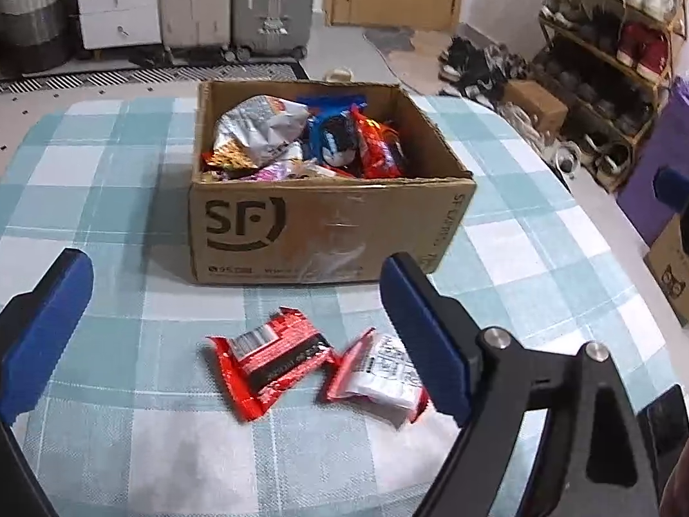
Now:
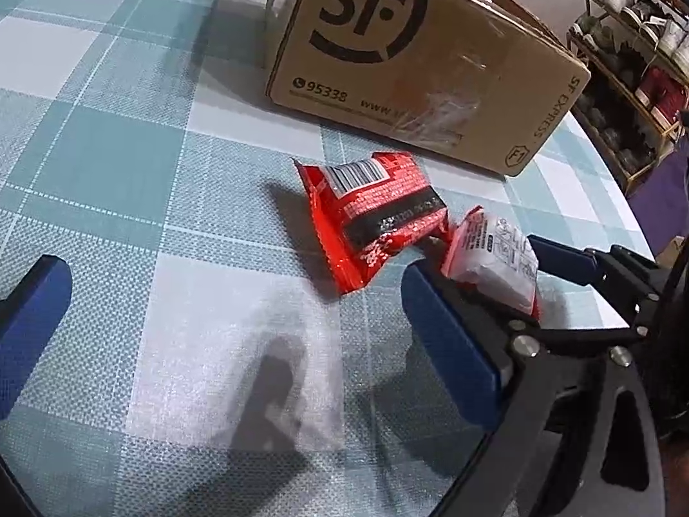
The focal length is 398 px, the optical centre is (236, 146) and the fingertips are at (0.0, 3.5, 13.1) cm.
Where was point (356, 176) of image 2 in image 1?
[250, 343]
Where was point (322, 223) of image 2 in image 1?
[232, 377]
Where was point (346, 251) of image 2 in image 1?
[249, 393]
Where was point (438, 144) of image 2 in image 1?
[343, 277]
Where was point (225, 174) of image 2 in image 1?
[171, 349]
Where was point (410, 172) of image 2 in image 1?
[296, 328]
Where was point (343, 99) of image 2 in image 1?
[250, 272]
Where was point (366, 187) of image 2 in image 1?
[258, 351]
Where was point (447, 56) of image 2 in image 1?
[319, 229]
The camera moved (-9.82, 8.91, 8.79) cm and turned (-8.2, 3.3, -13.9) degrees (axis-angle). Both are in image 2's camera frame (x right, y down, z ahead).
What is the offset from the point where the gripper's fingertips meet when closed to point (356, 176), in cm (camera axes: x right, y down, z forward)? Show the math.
Same point in image 1: (250, 343)
Lens distortion: large, but it has little effect on this depth
Corrected for the turn = (250, 343) rotated by (8.2, -3.3, 13.9) degrees = (189, 272)
Shift in x = 189 - 356 = -167 px
Pixels from centre = 189 - 236 = -47 px
Depth = (focal length × move right - pixels from centre × move ahead) / shift = (398 × (-9.82) - (-47) × 8.79) / (-167) = (-3908.36 - (-413.13)) / (-167) = -3495.23 / (-167) = 20.9 cm
Right of the camera ≈ 6.6 cm
Down from the camera ≈ 1.6 cm
Offset = (right, down, depth) - fingertips = (6.6, 1.6, 20.9) - (0.0, 3.5, 13.1) = (6.6, -1.9, 7.8) cm
Between the fingers? no
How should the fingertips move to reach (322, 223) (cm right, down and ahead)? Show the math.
Same point in image 1: (232, 377)
Lens distortion: too large to triangulate
Depth by eye ≈ 19.1 cm
Right of the camera ≈ 4.3 cm
Down from the camera ≈ 3.8 cm
Offset = (right, down, depth) - fingertips = (4.3, 3.8, 19.1) - (0.0, 3.5, 13.1) = (4.3, 0.3, 6.0) cm
Between the fingers? no
